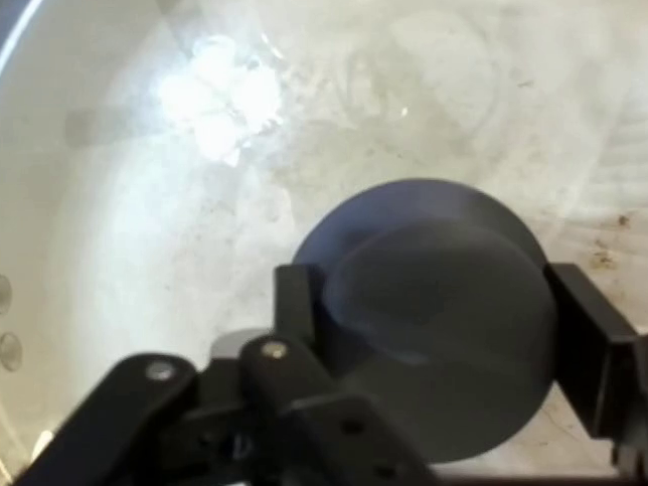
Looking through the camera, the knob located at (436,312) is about fifteen centimetres away.
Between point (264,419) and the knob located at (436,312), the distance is five centimetres.
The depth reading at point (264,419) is eleven centimetres.
